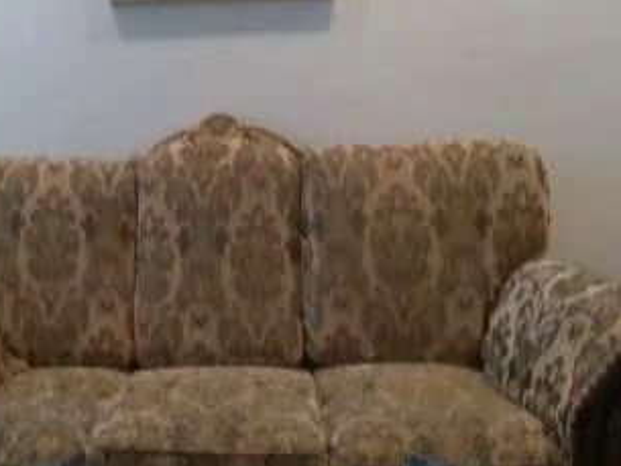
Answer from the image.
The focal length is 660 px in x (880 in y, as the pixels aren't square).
<question>Between the surface at (231,277) and the surface at (339,125), which is further from where the shot was taken?
(A) the surface at (231,277) (B) the surface at (339,125)</question>
<answer>B</answer>
<question>Depth reading at the surface at (304,330)?
(A) 100 centimeters (B) 204 centimeters (C) 49 centimeters</question>
<answer>B</answer>
<question>I want to know how far the surface at (465,161) is from the camera.
(A) 108 centimeters (B) 410 centimeters (C) 800 centimeters (D) 211 centimeters</question>
<answer>D</answer>
<question>For the surface at (102,314) and the surface at (243,100), which is farther from the camera?
(A) the surface at (243,100) (B) the surface at (102,314)</question>
<answer>A</answer>
<question>Please report the distance between the lens and the surface at (198,149).
(A) 133 centimeters (B) 211 centimeters</question>
<answer>B</answer>
<question>Estimate the distance that separates the surface at (102,314) and the surface at (304,330).
(A) 32 centimeters (B) 62 centimeters</question>
<answer>B</answer>
